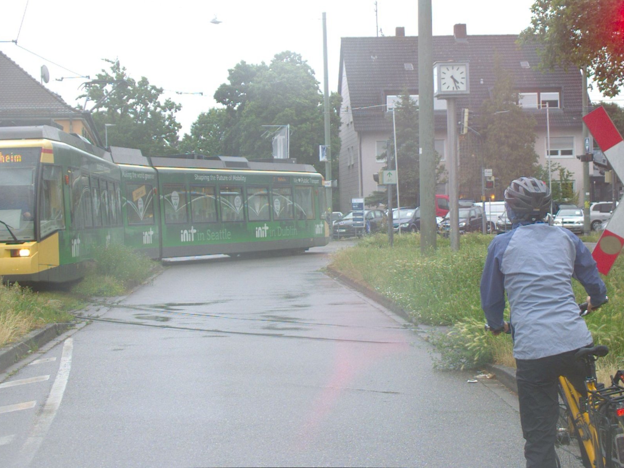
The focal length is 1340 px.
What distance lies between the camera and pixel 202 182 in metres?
41.6

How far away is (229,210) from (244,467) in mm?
35127

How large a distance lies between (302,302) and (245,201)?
21846 mm

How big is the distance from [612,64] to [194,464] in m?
31.0

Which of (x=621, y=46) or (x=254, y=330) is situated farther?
(x=621, y=46)

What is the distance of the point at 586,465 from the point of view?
6.48 metres

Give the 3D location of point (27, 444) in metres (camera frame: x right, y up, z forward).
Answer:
(-1.86, -1.37, 8.71)

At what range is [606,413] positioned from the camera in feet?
19.2

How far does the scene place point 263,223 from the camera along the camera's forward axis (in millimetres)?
44816

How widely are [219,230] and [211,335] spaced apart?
85.4 feet

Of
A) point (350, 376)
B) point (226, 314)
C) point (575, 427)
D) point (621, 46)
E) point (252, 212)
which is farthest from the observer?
point (252, 212)

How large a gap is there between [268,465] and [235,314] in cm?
1175

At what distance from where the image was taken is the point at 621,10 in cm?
3349

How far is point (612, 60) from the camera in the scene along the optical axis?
37.3 metres

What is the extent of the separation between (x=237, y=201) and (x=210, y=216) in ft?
6.16

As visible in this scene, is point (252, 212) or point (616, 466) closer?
point (616, 466)

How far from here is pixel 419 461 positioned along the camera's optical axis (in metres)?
8.07

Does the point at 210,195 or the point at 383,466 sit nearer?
the point at 383,466

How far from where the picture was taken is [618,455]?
19.7ft

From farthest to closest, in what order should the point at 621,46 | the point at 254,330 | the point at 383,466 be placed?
the point at 621,46
the point at 254,330
the point at 383,466

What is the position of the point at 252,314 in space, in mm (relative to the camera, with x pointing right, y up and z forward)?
(-873, -1180, 19671)

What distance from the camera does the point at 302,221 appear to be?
4744 centimetres

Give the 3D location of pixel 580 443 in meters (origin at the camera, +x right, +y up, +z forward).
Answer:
(1.31, -1.01, 6.53)
